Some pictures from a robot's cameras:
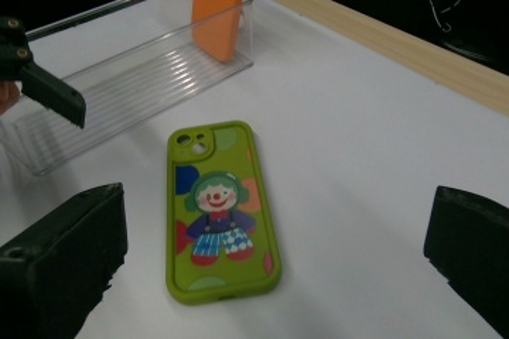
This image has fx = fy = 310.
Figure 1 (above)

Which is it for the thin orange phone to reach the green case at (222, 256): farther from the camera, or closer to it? Closer.
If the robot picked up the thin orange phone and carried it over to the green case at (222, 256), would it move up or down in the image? Down.
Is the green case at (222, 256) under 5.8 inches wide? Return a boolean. True
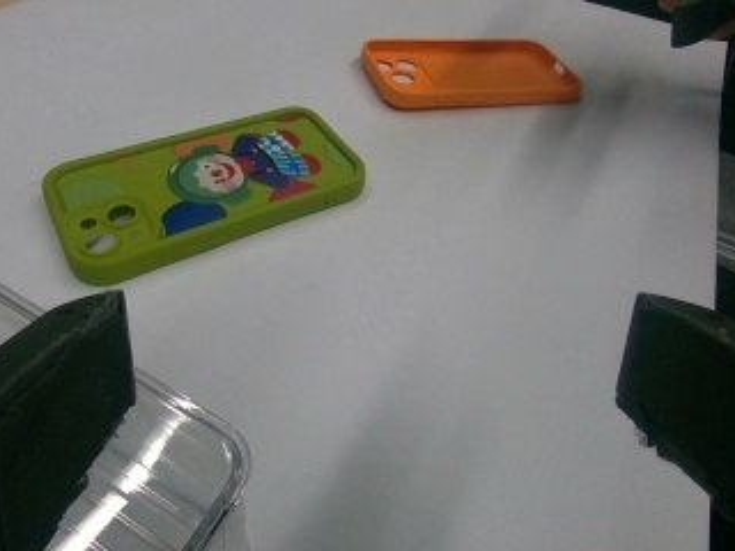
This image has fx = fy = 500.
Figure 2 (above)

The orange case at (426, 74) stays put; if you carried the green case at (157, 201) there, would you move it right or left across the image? Right.
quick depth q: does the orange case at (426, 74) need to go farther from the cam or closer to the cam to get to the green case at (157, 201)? Closer.
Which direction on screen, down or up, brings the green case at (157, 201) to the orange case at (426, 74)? Up.
